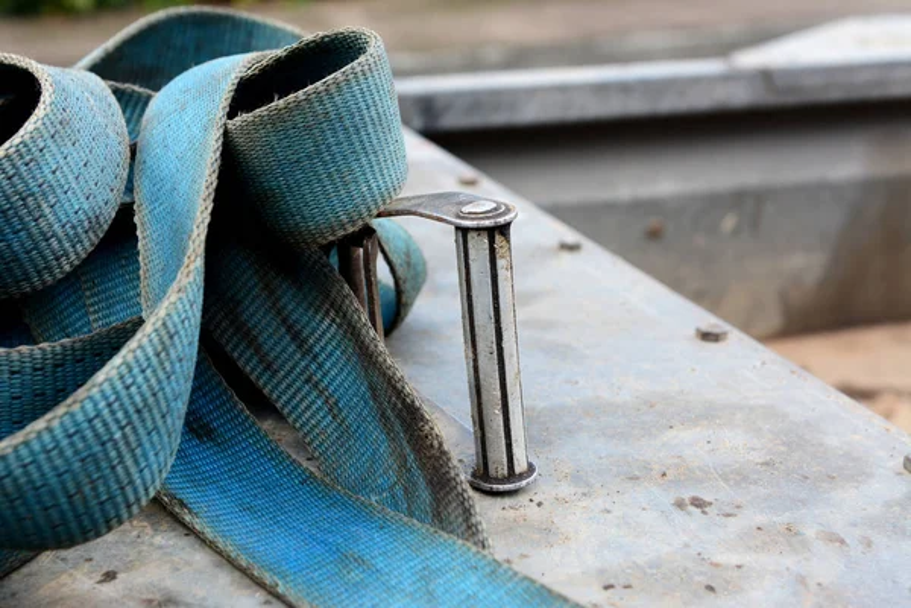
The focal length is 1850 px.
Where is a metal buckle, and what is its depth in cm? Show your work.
Pixel: (475, 323)
Endpoints: (424, 195), (521, 487)
Size in pixels = √((521 − 424)² + (487 − 195)²) = 308 px
Real size ≈ 10.5 cm
Depth = focal length × real size / size in pixels = 1850 × 10.5 / 308 = 63.1 cm
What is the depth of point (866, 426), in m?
0.681
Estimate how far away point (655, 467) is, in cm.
66.0
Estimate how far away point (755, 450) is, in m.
0.668
